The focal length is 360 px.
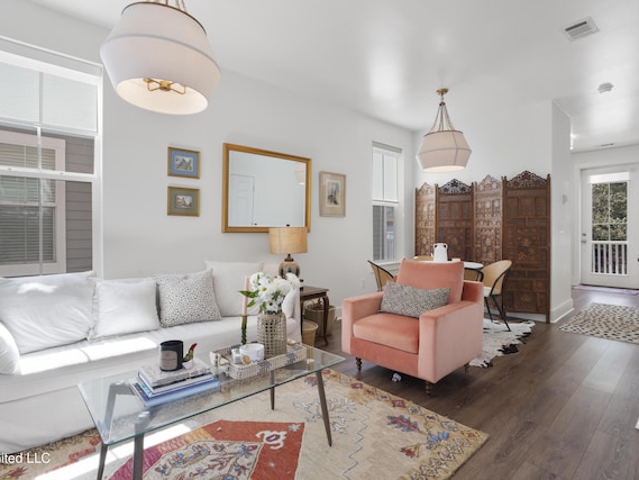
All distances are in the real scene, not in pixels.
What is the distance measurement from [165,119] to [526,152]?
459 cm

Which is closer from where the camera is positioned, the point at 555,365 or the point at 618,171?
the point at 555,365

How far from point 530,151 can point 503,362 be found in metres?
3.08

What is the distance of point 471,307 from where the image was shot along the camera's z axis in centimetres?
300

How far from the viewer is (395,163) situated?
20.1ft

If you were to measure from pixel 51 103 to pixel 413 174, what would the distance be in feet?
16.6

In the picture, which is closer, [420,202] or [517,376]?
[517,376]

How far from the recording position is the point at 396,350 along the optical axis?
2.80 meters

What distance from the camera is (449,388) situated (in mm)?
2833

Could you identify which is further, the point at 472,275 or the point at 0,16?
the point at 472,275

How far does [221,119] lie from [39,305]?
2322mm

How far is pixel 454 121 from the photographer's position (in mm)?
5708

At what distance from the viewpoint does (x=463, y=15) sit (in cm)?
288

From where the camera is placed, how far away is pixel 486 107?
200 inches

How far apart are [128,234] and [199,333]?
1.16 metres

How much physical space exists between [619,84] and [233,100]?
4.42 metres

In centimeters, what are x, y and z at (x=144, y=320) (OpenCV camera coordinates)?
(-128, 59, 264)

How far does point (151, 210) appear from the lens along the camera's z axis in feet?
10.7

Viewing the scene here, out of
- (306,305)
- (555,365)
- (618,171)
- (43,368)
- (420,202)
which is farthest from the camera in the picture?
(618,171)

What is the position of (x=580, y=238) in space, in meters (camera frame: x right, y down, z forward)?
(5.54, -0.02, 7.91)

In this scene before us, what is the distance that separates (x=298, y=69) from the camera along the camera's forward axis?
3.81 meters

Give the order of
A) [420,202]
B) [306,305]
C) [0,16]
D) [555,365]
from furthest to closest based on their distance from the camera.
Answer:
[420,202] > [306,305] > [555,365] > [0,16]

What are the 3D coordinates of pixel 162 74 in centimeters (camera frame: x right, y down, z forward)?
(-63, -66, 145)
